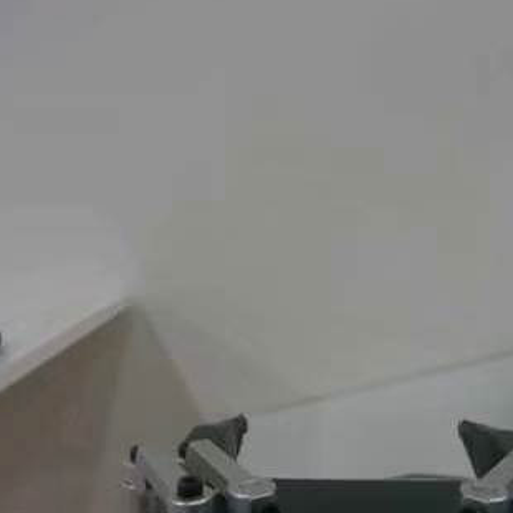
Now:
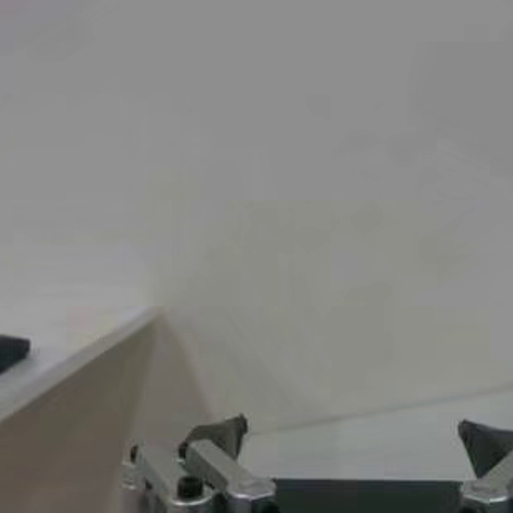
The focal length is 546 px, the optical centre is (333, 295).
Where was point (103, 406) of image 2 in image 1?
[80, 396]
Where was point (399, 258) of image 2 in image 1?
[371, 234]
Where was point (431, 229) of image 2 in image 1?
[401, 203]
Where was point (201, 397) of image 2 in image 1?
[180, 382]
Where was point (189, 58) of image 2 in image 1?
[148, 37]
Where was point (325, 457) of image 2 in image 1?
[305, 435]
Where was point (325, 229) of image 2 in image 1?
[295, 207]
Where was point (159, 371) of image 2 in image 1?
[135, 358]
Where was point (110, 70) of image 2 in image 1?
[67, 52]
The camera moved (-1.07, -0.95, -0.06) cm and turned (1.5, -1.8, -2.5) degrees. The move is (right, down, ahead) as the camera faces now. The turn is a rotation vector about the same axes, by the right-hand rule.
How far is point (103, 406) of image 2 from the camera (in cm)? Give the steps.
In image 1: (80, 396)
Lens distortion: small
With the camera's turn undone = (80, 396) rotated by (-1.5, 1.8, 2.5) degrees = (95, 399)
Shift in x = 95 - 103 = -8 px, too small to triangulate
Estimated depth ≈ 76.0 cm
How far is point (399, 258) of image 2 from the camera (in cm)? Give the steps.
In image 1: (371, 234)
Lens distortion: small
With the camera's turn undone = (371, 234) rotated by (-1.5, 1.8, 2.5) degrees = (390, 250)
Shift in x = 390 - 399 = -9 px, too small to triangulate
Estimated depth ≈ 67.4 cm
